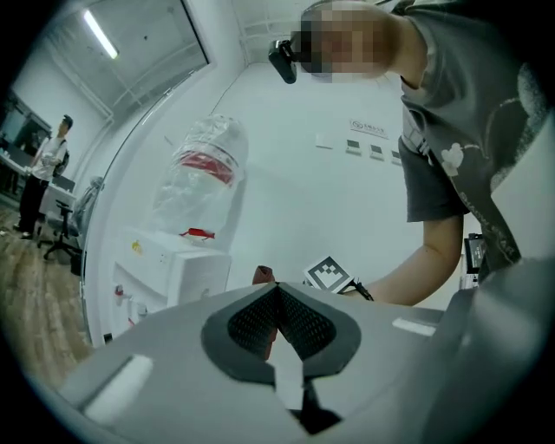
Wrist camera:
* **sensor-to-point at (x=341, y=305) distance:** 2.7 in
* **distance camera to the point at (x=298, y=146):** 23.6 in
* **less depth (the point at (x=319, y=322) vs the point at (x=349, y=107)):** the point at (x=319, y=322)
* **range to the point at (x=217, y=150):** 14.1 in
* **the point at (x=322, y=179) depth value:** 21.3 in
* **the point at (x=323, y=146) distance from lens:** 23.0 in
